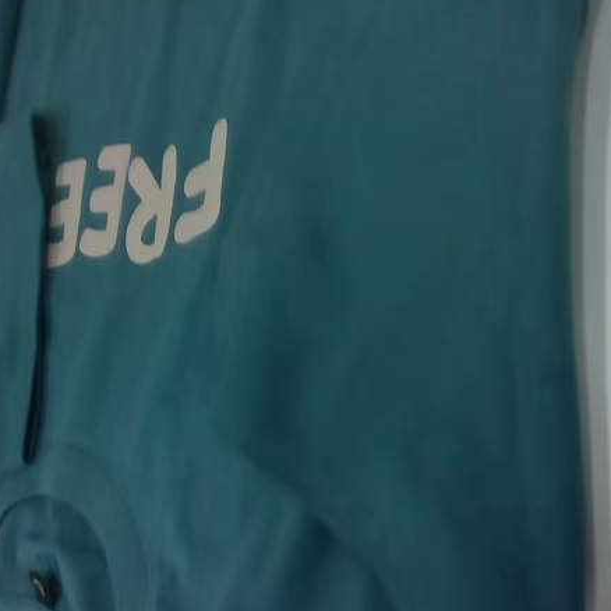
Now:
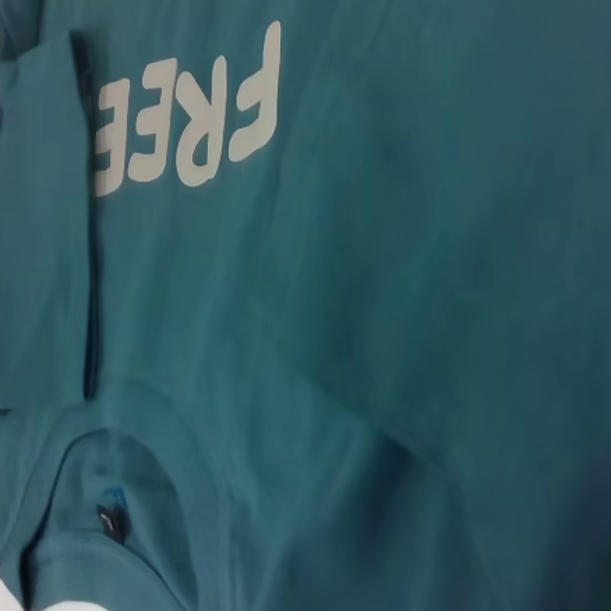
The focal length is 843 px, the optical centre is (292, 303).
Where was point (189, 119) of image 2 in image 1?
[139, 200]
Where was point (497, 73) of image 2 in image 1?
[412, 181]
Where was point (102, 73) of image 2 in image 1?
[61, 152]
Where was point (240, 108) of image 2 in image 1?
[187, 194]
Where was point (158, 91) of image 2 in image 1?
[112, 173]
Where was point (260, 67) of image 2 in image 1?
[206, 158]
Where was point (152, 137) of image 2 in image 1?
[104, 215]
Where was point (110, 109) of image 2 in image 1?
[66, 186]
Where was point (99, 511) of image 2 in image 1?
[32, 576]
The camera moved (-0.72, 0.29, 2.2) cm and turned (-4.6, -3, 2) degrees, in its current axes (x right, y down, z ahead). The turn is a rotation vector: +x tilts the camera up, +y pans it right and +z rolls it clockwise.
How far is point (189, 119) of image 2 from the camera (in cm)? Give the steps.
In image 1: (139, 200)
Lens distortion: small
With the camera's turn undone = (139, 200) rotated by (4.6, 3, -2) degrees = (178, 136)
Shift in y = 136 - 119 = 17 px
Pixels from centre = 136 - 303 = -167 px
Depth = (focal length * move down - pixels from centre * move ahead) / shift = (843 * 0.29 - (-167) * 2.2) / 17 = (244.47 - (-367.4)) / 17 = 611.87 / 17 = 36.0 cm
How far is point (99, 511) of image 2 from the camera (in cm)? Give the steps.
In image 1: (32, 576)
Lens distortion: small
With the camera's turn undone = (32, 576) rotated by (4.6, 3, -2) degrees = (93, 507)
Shift in x = 93 - 99 = -6 px, too small to triangulate
Depth ~ 37.8 cm
